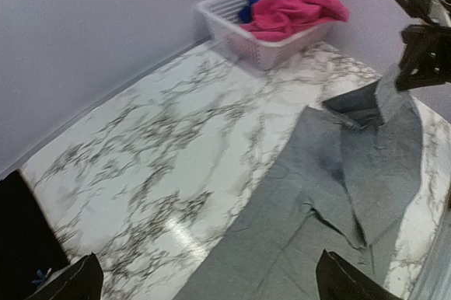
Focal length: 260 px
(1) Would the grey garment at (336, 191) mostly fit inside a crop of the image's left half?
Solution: no
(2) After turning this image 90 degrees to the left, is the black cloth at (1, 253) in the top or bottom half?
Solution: bottom
